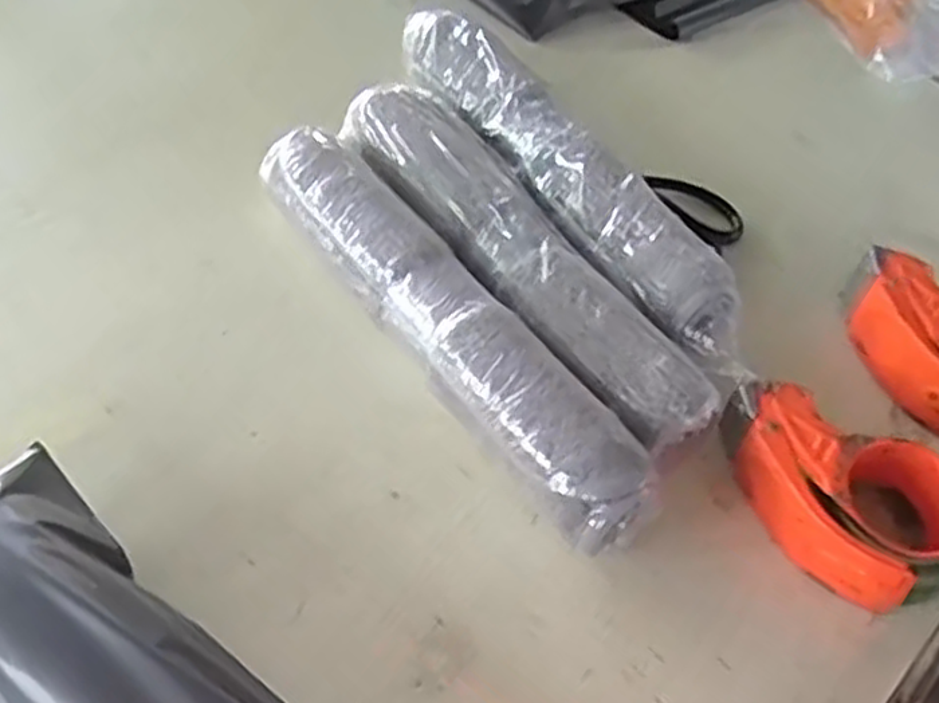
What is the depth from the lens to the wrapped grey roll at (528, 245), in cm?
68.2
